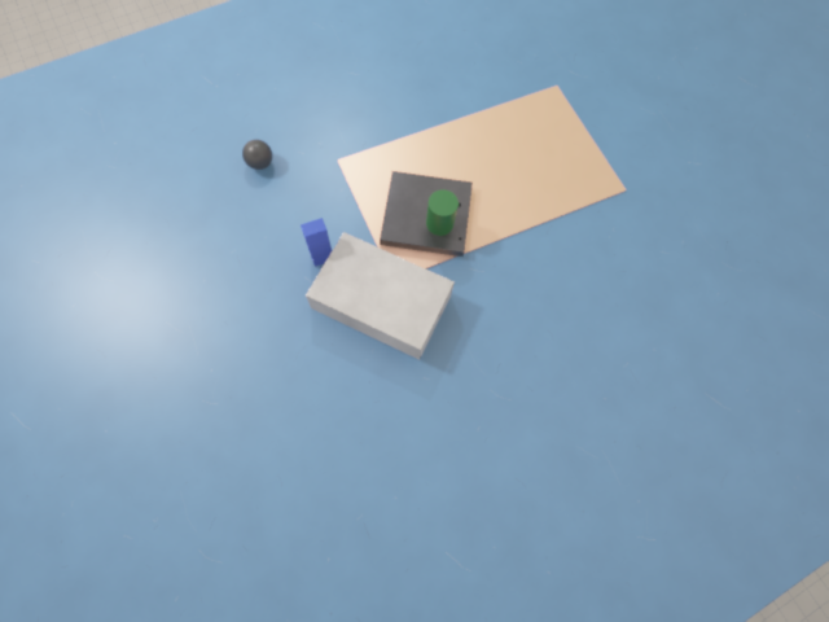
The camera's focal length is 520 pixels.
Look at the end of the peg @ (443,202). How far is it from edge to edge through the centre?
3.9 centimetres
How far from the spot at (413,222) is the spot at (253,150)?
24.8 centimetres
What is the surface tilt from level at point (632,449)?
0 deg
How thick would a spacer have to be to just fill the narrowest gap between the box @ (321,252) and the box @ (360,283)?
0.6 centimetres
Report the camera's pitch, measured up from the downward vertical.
20 deg
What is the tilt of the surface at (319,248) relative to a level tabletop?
90 deg
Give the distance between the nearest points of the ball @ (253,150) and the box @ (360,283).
17.0 centimetres
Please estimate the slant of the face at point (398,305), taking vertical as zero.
90 deg
